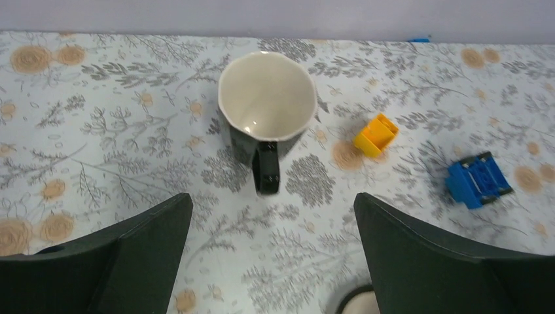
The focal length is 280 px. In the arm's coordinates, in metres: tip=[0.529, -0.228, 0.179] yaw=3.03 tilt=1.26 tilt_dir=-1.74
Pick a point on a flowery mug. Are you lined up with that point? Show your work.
Flowery mug: pixel (266, 88)
Spot straight below the gripper: (248, 233)
Error right in the image ≈ 0.007 m
Error up in the image ≈ 0.129 m
Image right, in the arm's axes = (cos(yaw), sin(yaw)) = (cos(3.03), sin(3.03)) = (-0.994, 0.111)
Image up, in the arm's axes = (-sin(yaw), cos(yaw)) = (-0.111, -0.994)
Move = error right · image right + error up · image up = 0.007 · (-0.994, 0.111) + 0.129 · (-0.111, -0.994) = (-0.021, -0.127) m
Target = tip + move = (0.529, -0.228) + (-0.021, -0.127) = (0.508, -0.355) m
Distance to move = √((-0.021)² + (-0.127)²) = 0.129 m
Lined up (within 0.02 m)? 0.129 ≥ 0.02, so no
